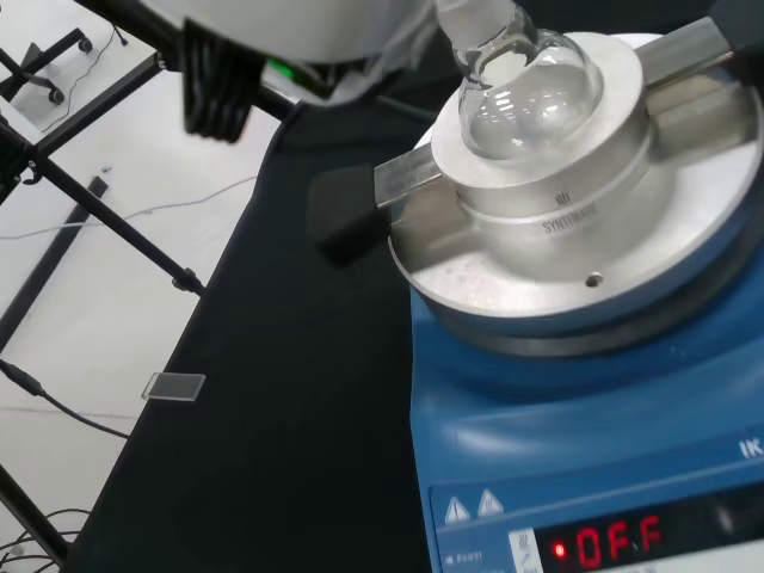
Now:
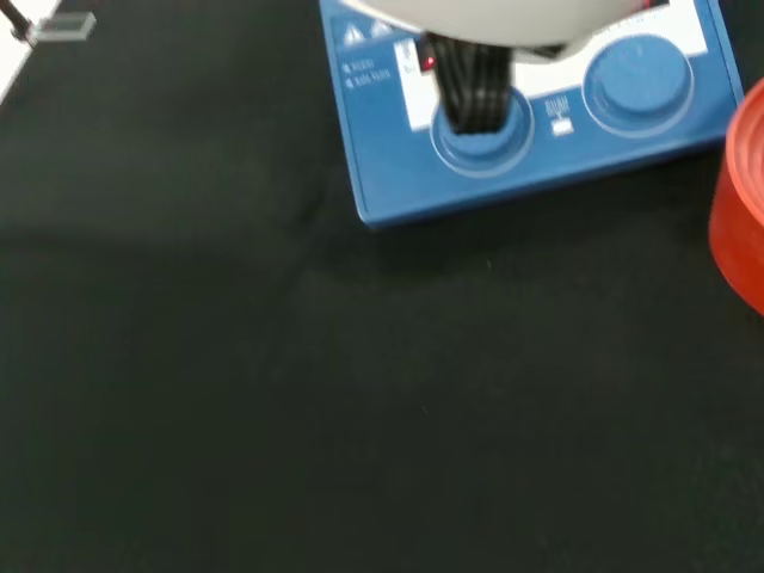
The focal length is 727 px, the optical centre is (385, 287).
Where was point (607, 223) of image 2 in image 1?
out of view
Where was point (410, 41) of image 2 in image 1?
[529, 532]
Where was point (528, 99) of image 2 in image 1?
out of view
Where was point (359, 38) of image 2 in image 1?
[464, 517]
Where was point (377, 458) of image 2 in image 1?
out of view
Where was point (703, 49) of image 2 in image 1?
out of view
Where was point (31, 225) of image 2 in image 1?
out of view
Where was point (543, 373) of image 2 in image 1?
out of view
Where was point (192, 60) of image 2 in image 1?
[293, 452]
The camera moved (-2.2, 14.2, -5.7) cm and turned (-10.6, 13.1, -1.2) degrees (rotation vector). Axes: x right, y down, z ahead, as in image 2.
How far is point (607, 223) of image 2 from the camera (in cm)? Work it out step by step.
Match in image 1: out of view, so can't triangulate
Depth by eye ≈ 30.3 cm
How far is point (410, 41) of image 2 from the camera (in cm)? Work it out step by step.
Match in image 1: (529, 532)
Lens distortion: small
Corrected for the turn = (529, 532) rotated by (10.6, -13.1, 1.2) degrees = (355, 387)
Parallax in y = 387 − 41 = 346 px
Pixels from centre = 387 − 287 = 100 px
Depth = (focal length × move down − pixels from centre × move ahead) / parallax = (727 × 14.2 − 100 × (-5.7)) / 346 = (10323.4 − (-570)) / 346 = 10893.4 / 346 = 31.5 cm
